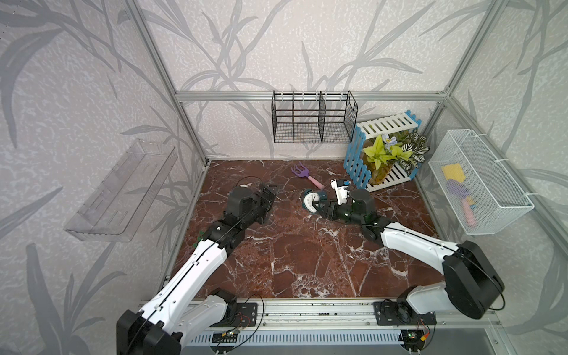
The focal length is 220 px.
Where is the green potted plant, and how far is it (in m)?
(405, 150), 0.899 m
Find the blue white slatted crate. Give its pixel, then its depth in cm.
(355, 162), 103.8 cm
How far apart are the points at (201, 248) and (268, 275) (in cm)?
41.4
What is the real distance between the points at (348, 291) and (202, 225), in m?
0.67
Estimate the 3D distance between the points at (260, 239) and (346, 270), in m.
0.37
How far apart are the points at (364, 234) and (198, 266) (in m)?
0.45
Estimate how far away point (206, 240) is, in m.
0.52
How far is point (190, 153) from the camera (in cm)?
113.5
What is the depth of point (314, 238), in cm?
93.6
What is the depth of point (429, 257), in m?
0.49
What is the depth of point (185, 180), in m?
1.09
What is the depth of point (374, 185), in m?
1.10
